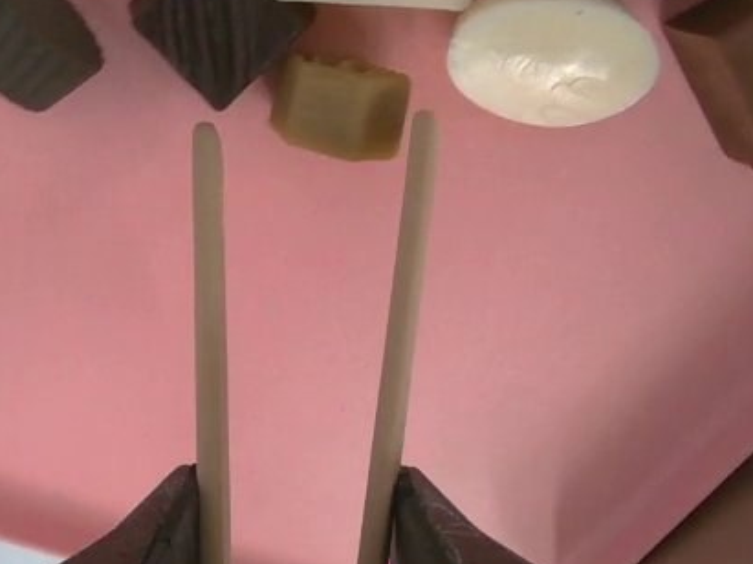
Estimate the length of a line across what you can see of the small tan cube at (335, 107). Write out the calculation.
True size ≈ 1.7 cm
Opposite edges: (327, 155), (344, 61)
Apparent size = √((344 − 327)² + (155 − 61)²) = 96 px
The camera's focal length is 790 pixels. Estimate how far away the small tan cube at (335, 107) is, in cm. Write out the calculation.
Distance = focal length × true size ÷ apparent size = 790 × 1.7 ÷ 96 = 14.0 cm
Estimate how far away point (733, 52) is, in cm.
14.3
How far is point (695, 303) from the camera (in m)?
0.199
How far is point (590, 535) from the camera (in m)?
0.248
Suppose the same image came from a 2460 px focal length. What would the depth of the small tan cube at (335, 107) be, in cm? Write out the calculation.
Distance = focal length × true size ÷ apparent size = 2460 × 1.7 ÷ 96 = 43.6 cm
